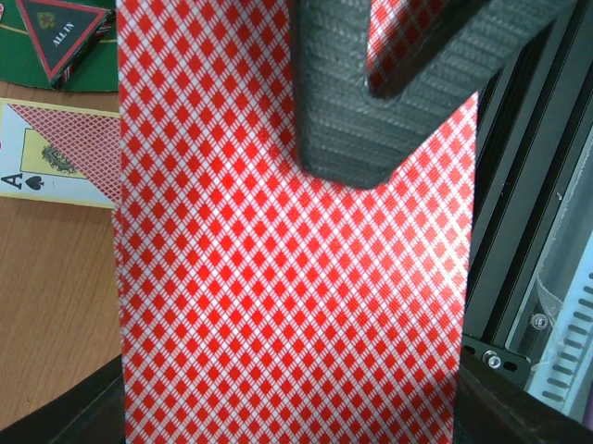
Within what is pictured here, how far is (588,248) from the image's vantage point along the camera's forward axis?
28.0 cm

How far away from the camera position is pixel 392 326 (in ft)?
0.222

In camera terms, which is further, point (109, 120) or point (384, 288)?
point (109, 120)

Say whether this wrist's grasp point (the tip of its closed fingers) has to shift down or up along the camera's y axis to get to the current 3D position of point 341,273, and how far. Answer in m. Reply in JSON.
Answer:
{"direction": "up", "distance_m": 0.025}

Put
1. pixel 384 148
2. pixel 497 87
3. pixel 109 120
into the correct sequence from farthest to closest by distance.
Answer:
pixel 497 87, pixel 109 120, pixel 384 148

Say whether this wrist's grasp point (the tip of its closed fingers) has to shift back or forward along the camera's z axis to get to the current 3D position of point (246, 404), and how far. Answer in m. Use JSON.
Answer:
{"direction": "back", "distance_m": 0.028}

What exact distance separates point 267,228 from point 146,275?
2.3 cm

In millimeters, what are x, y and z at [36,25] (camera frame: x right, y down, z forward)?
(-173, -134, 242)

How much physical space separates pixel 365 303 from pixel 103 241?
0.800 ft

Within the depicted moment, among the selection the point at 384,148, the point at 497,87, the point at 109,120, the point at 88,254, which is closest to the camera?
the point at 384,148

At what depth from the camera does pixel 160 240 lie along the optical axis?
6.3 cm

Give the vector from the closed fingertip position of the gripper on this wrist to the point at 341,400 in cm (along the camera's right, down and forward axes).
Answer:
(0.9, -0.1, -2.7)

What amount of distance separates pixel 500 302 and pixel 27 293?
353 millimetres

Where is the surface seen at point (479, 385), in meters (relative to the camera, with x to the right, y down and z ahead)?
(0.035, 0.030, 0.067)

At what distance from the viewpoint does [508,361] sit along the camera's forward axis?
27.1cm

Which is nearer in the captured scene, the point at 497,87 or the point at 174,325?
the point at 174,325

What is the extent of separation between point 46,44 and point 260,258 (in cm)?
27.2

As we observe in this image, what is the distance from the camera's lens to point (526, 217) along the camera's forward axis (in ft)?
0.912

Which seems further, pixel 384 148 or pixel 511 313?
pixel 511 313

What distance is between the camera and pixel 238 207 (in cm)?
6.3

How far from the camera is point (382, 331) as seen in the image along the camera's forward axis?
0.068 metres

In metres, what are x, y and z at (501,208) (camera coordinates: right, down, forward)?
(0.161, -0.012, 0.278)

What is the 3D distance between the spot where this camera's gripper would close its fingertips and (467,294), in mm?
227

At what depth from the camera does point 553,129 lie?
277 mm

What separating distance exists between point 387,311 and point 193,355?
0.120ft

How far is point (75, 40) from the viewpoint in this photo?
0.244 m
